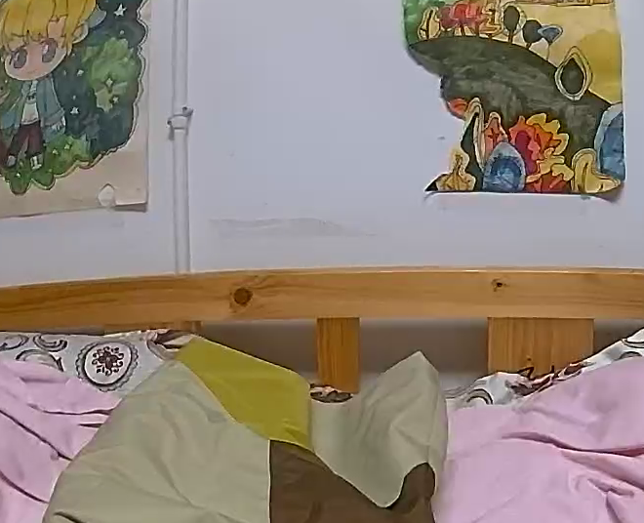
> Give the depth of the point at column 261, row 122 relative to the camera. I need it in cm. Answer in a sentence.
Looking through the camera, the point at column 261, row 122 is about 89.1 cm away.
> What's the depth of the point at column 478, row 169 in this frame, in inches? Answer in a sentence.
From where the picture was taken, the point at column 478, row 169 is about 33.5 in away.
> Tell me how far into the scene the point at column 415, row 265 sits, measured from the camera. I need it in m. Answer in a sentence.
From where the picture was taken, the point at column 415, row 265 is about 0.863 m away.
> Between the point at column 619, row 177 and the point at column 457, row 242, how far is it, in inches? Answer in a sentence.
The estimated distance from the point at column 619, row 177 to the point at column 457, row 242 is 8.5 in.
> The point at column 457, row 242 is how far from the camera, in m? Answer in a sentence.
In this image, the depth of the point at column 457, row 242 is roughly 0.856 m.
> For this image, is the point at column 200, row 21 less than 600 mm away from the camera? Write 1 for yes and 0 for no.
0
